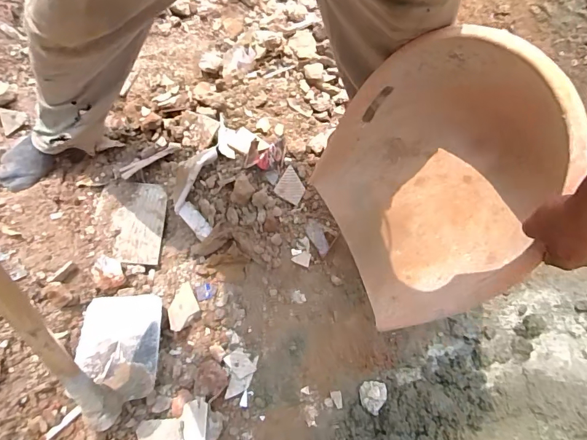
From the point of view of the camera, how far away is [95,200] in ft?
3.072

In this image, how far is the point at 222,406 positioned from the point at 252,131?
2.052 feet

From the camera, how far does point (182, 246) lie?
942 millimetres

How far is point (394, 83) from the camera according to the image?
0.751 meters

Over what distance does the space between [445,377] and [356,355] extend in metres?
0.187

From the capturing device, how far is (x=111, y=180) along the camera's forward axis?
95.3 cm

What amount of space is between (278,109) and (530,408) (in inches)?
33.52

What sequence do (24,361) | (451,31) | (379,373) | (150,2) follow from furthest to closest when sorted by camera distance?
1. (379,373)
2. (24,361)
3. (451,31)
4. (150,2)

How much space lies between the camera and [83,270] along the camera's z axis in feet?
2.800

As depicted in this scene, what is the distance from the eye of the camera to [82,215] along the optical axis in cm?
91.3

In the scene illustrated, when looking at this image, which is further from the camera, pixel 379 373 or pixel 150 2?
pixel 379 373

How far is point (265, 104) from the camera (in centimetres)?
103.0

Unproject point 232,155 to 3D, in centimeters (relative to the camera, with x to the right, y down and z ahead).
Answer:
(-14.1, -14.9, 93.0)

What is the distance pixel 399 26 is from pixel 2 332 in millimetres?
878

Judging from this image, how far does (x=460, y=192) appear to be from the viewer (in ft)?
2.369

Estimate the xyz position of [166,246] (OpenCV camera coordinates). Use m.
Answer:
(-0.297, 0.062, 0.941)

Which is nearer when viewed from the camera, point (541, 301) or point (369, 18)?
point (369, 18)

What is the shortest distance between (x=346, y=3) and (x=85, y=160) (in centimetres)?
69.2

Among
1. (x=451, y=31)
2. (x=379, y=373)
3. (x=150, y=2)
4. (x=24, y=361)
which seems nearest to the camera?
(x=150, y=2)

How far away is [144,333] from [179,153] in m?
0.417

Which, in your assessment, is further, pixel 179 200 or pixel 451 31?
pixel 179 200

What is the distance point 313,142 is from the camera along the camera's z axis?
997 mm

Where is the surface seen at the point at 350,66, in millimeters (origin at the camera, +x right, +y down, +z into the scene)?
(105, -290, 778)
